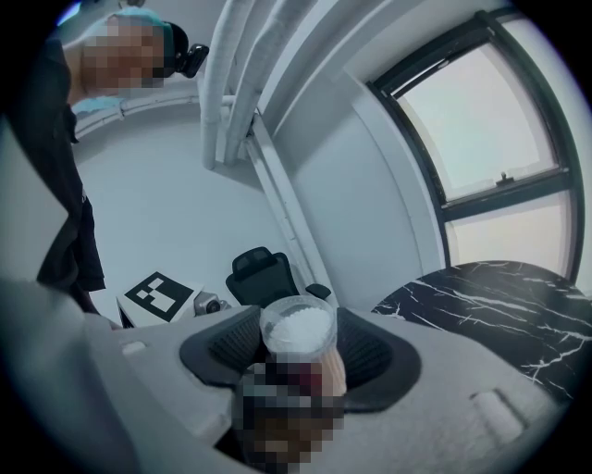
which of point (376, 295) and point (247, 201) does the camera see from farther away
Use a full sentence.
From the camera's viewpoint, the farther of point (376, 295) and point (247, 201) is point (247, 201).

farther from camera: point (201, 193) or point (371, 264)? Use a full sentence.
Ranking point (201, 193) and point (371, 264) by depth, the farther comes out as point (201, 193).

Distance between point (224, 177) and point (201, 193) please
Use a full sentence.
The actual distance between point (224, 177) and point (201, 193) is close to 10 inches.

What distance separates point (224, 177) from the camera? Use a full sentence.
Point (224, 177) lies at roughly 44 inches from the camera.

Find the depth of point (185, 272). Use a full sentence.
Relative to the camera, point (185, 272) sits at a depth of 34 inches.

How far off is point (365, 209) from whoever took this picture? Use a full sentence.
Point (365, 209) lies at roughly 27 inches from the camera.

